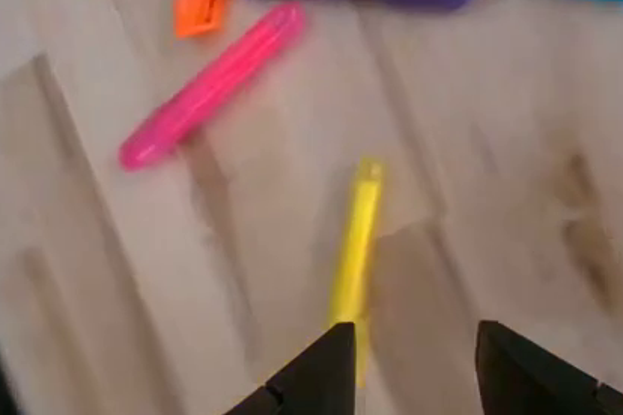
- the yellow marker at (346, 310) depth along approach from the gripper tips: 6 centimetres
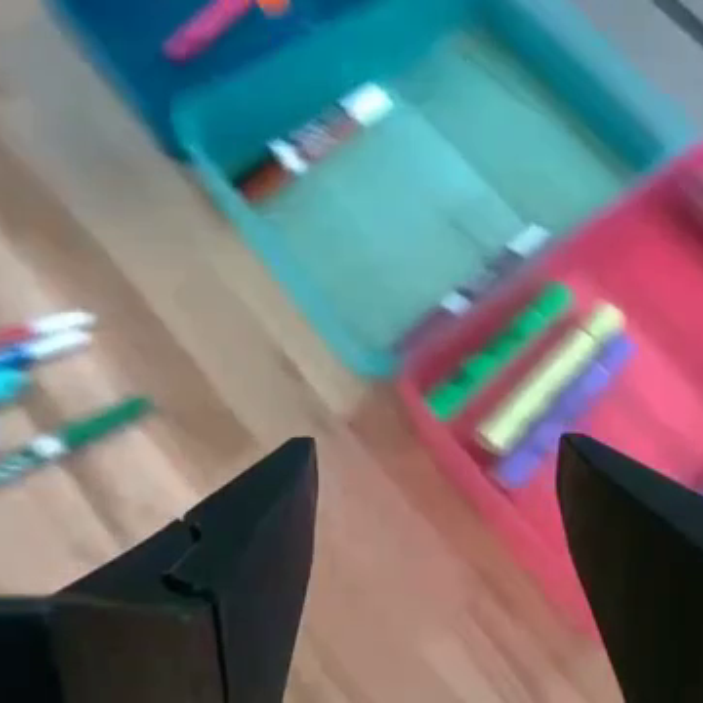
- the green marker at (81, 432) depth along approach from the gripper tips: 20 centimetres
